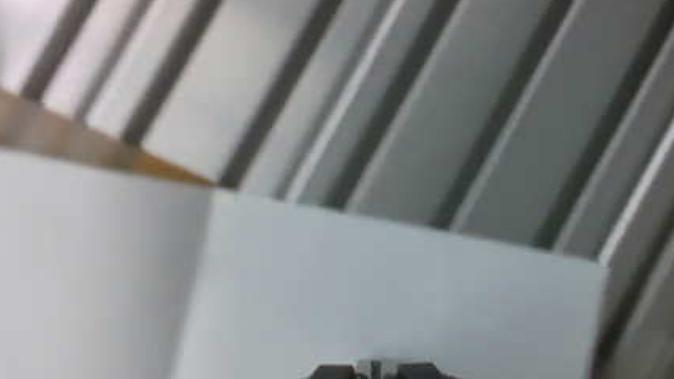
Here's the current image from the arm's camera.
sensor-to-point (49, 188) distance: 10.8 inches
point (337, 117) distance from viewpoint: 10.8 inches
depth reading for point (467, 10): 10.8 inches
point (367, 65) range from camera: 10.8 inches
